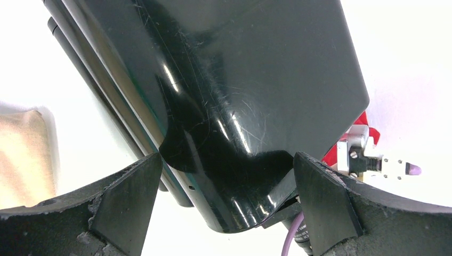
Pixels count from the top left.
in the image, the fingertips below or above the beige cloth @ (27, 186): above
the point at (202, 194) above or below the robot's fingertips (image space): below
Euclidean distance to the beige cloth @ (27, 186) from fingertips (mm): 182
